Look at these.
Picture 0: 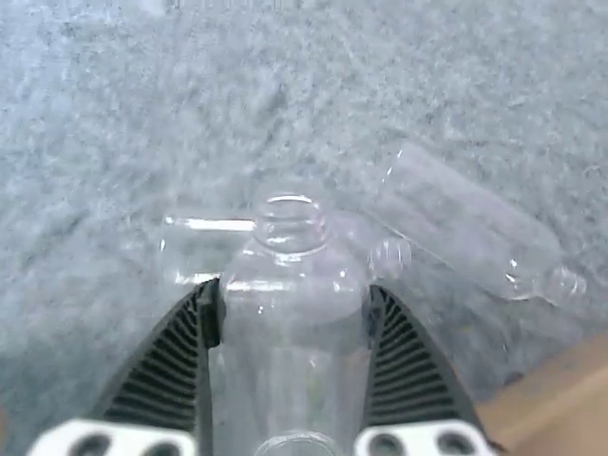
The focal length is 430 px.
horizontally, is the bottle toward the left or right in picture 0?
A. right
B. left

A. right

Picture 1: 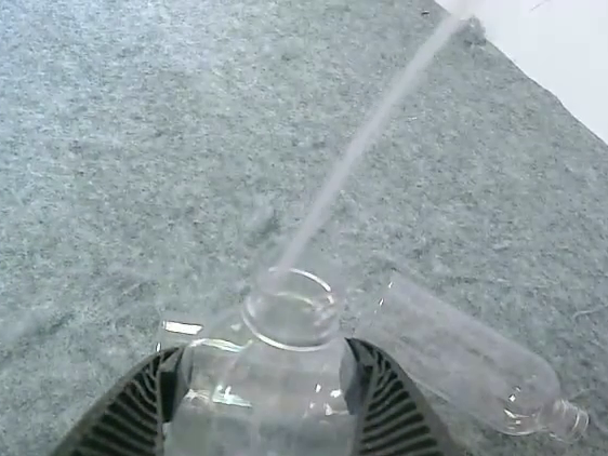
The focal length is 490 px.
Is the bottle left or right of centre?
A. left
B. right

B. right

